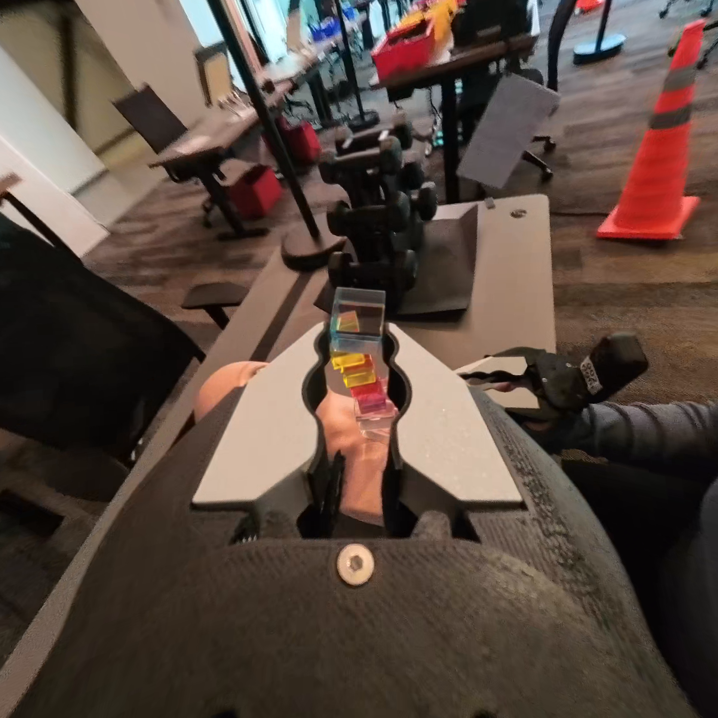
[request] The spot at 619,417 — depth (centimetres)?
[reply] 39.4 centimetres or so.
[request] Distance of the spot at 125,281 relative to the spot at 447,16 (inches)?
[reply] Around 125.4 inches, point to point.
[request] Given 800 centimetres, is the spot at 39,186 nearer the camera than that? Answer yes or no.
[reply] Yes
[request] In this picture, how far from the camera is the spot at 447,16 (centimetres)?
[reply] Looks like 165.4 centimetres.
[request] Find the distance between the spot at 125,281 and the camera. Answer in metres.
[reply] Estimated at 2.871 metres.
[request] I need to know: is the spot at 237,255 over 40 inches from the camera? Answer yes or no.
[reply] Yes
